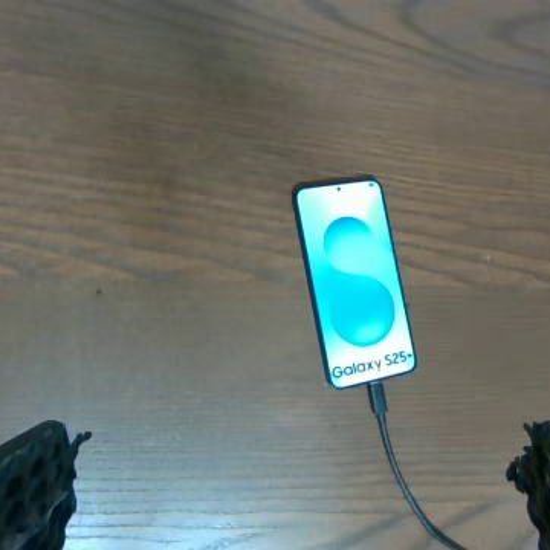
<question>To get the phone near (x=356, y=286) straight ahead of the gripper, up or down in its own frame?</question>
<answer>Down.</answer>
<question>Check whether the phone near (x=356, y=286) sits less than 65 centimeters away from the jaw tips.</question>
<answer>Yes.</answer>
